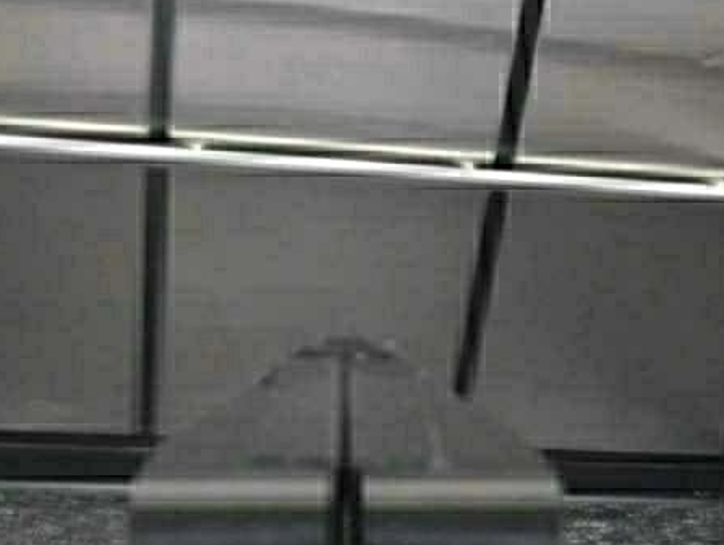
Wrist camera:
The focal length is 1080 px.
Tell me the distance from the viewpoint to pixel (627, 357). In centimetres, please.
Close to 173.1 cm.
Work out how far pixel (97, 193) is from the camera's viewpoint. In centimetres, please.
151.8 cm.
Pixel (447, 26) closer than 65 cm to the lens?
no
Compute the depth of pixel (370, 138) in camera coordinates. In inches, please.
It's 60.0 in away.
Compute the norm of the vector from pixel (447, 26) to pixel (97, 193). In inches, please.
About 21.1 in.
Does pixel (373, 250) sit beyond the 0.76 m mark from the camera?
yes
